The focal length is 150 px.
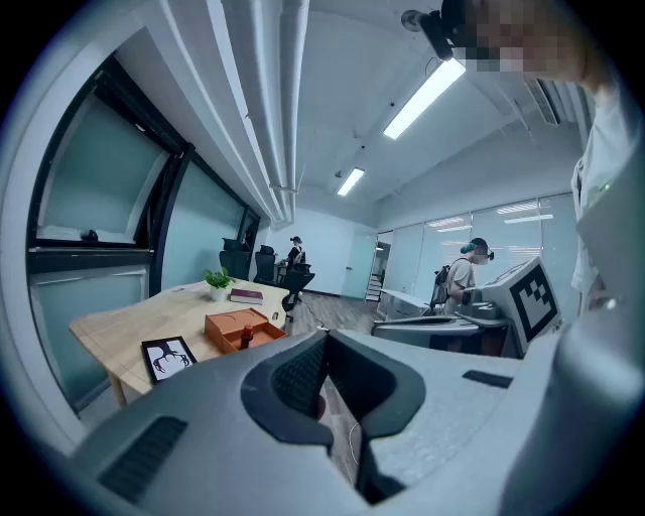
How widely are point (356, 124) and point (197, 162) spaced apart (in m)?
2.338

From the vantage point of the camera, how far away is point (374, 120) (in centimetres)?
183.8

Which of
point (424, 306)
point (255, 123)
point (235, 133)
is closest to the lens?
point (255, 123)

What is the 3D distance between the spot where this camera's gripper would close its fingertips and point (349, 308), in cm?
414.5

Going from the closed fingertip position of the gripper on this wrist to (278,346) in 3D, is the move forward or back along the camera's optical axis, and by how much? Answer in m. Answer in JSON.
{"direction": "back", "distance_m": 0.028}

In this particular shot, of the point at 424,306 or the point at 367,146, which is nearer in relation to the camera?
the point at 424,306

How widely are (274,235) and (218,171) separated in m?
3.187

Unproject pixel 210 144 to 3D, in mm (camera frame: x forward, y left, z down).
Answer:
(835, 866, -854)

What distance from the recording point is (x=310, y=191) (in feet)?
15.190

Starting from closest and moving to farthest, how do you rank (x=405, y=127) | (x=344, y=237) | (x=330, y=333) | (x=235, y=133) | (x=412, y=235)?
(x=330, y=333) → (x=235, y=133) → (x=405, y=127) → (x=412, y=235) → (x=344, y=237)

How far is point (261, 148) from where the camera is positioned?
3.881 ft

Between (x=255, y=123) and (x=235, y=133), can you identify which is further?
(x=235, y=133)

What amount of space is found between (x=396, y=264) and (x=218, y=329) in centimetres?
397.8

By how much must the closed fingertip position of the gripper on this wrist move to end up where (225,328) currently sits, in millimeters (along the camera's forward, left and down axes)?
(384, 388, 219)

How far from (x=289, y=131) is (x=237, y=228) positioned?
2046 millimetres

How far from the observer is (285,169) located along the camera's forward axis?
1.547 m

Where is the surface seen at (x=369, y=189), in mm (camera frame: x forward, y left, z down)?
(4228, -1330, -2005)

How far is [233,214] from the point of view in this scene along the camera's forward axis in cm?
219.4

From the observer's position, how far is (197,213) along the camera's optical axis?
4.315 feet

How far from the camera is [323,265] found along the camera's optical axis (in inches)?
187.05

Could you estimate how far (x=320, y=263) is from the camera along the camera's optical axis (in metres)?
4.738

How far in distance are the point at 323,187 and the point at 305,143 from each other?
1964 millimetres

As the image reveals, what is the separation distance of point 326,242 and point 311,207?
120.3 centimetres

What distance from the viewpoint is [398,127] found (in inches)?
55.70

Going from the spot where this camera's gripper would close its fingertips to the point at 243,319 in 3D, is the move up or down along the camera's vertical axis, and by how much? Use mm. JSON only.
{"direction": "down", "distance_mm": 226}

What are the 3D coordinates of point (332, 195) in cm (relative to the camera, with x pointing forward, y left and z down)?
(475.2, -24.2, -202.9)

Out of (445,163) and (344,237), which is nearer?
(445,163)
